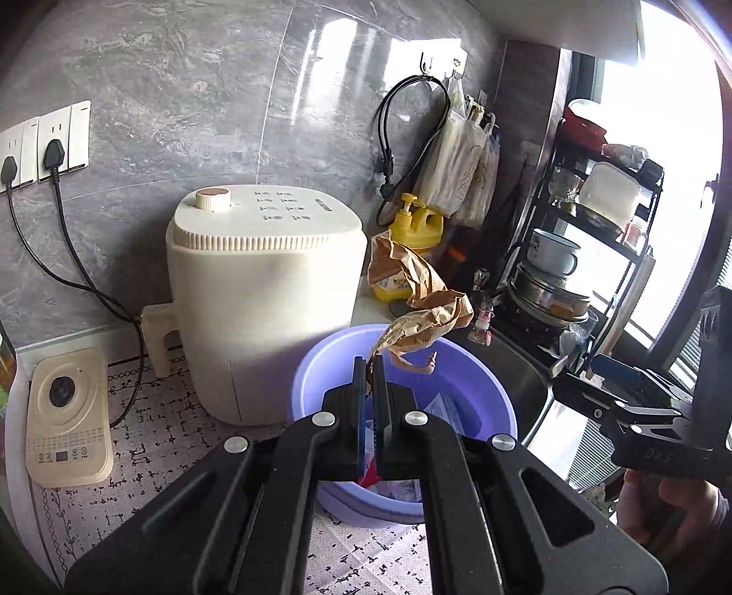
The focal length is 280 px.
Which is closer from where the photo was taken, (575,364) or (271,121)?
(271,121)

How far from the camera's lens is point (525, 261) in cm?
63.3

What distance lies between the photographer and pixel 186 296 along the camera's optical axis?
0.673ft

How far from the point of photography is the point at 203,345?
0.229 metres

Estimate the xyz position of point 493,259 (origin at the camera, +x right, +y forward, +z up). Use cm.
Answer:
(33.0, 66.7, 8.8)

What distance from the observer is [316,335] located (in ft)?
0.885

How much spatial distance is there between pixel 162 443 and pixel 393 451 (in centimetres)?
34.9

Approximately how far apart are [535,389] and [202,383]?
1.980 feet

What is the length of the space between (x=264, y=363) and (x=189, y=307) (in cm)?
9.0

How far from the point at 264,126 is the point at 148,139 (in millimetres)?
170

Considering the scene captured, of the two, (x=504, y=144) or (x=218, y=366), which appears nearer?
(x=218, y=366)

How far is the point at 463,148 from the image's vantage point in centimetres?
50.8

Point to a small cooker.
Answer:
(64, 417)

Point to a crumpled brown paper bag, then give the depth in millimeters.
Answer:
[419, 298], 158 millimeters

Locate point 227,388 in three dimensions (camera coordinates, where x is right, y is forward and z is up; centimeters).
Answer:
(-14.5, 25.9, -9.9)

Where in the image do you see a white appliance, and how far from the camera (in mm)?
(261, 293), 217 mm

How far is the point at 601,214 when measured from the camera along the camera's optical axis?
0.423 metres

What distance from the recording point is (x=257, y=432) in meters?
0.311

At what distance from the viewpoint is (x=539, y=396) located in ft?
1.567

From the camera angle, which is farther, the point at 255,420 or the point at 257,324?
the point at 255,420

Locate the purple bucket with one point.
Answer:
[311,371]
